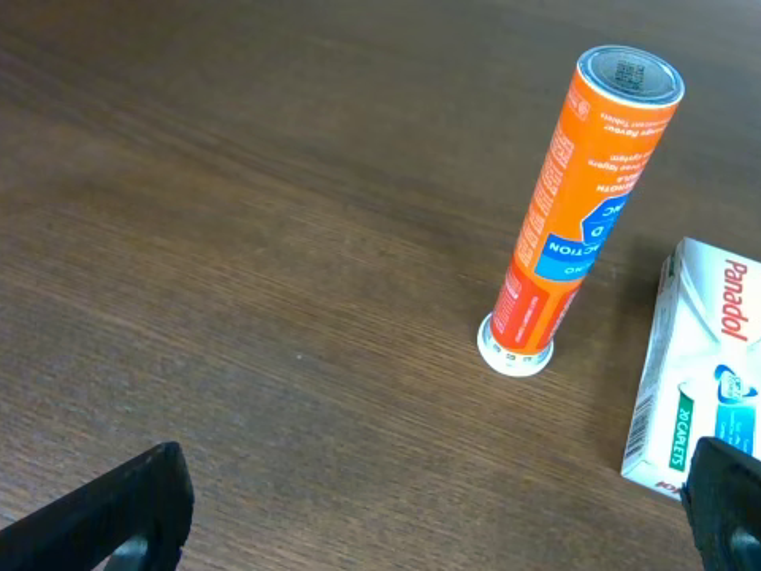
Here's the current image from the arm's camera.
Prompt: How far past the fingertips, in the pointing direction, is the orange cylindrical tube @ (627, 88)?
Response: ~0.068 metres

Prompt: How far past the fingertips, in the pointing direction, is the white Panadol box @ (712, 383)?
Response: ~0.098 metres

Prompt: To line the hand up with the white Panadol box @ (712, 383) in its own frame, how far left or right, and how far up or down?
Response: Right by 0.109 metres, down by 0.054 metres

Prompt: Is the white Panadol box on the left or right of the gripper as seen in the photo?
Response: Right

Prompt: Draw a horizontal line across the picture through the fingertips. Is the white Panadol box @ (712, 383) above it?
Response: Yes

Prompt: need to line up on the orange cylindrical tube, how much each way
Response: Right by 0.047 metres, up by 0.060 metres

